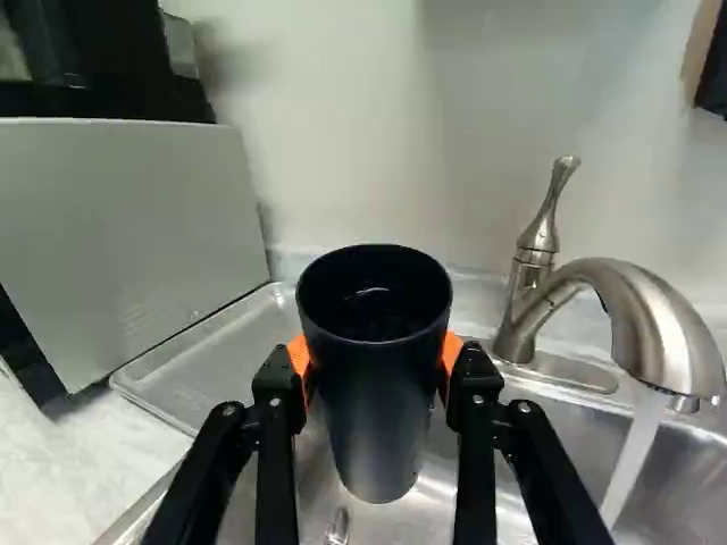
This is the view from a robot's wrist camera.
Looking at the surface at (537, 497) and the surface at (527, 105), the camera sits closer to the surface at (537, 497).
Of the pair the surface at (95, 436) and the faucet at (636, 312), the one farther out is the surface at (95, 436).
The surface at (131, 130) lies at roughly 12.7 inches from the camera.
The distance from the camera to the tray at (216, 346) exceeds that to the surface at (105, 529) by 8.8 inches.
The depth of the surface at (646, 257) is 14.9 inches.
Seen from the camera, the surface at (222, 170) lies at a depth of 17.5 inches.
